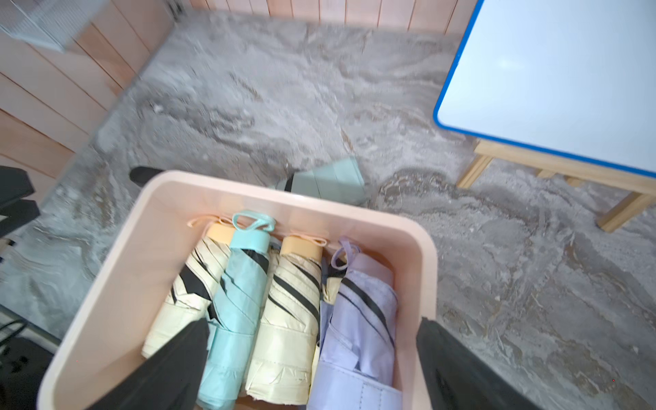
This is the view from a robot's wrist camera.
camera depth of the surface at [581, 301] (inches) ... 11.2
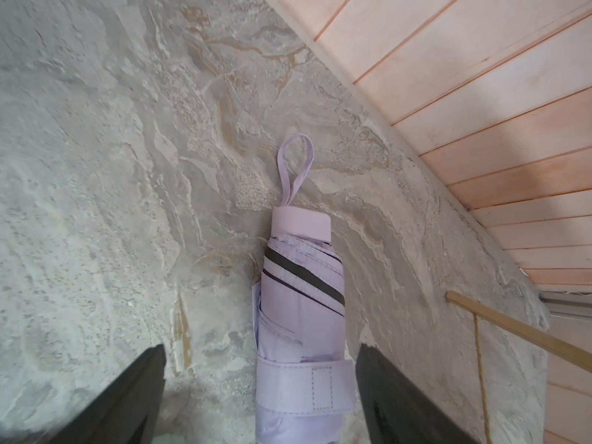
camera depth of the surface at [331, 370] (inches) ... 7.1
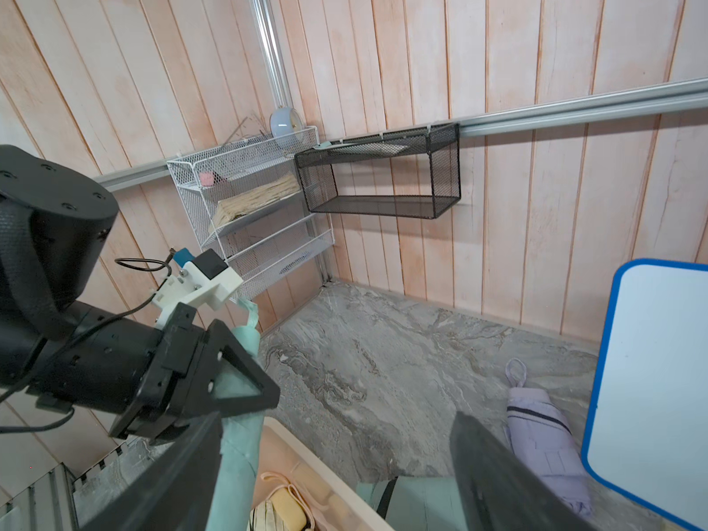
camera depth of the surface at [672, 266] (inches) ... 11.1
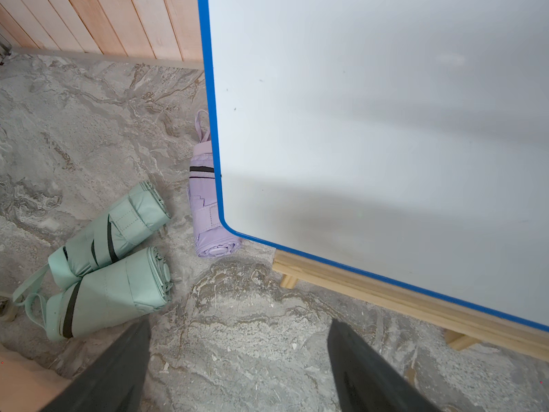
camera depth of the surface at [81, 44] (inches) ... 18.4
